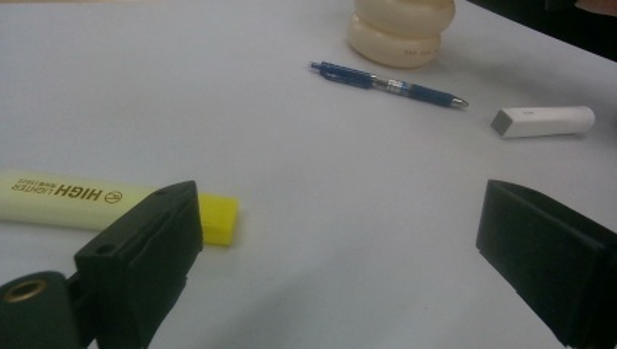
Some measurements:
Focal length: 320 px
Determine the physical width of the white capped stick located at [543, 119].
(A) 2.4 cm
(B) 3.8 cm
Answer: A
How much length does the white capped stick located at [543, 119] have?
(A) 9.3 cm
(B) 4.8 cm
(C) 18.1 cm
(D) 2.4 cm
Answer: A
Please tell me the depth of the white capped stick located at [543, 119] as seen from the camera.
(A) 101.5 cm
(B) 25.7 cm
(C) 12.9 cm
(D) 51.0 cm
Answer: B
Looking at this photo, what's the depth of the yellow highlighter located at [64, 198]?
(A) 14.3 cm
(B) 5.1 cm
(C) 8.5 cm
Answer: A
